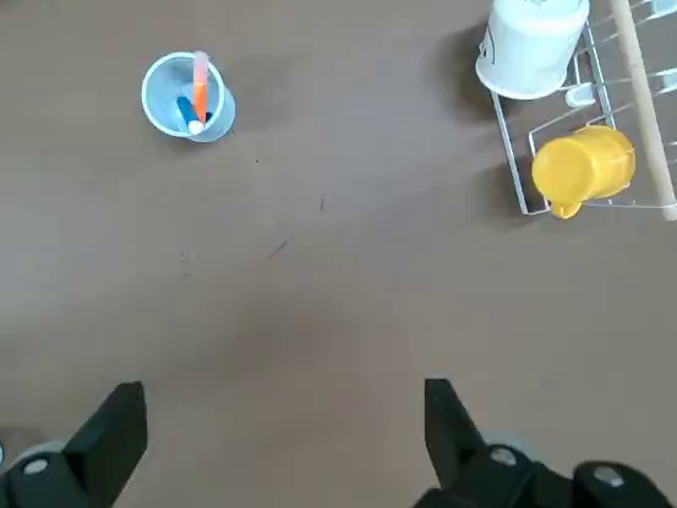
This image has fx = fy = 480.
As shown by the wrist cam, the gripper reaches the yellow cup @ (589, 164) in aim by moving up.
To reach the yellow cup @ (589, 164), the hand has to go right.
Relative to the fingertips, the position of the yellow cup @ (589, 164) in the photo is higher.
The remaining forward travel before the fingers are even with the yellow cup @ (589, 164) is 28.9 cm.
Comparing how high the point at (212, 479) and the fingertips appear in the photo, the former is lower.
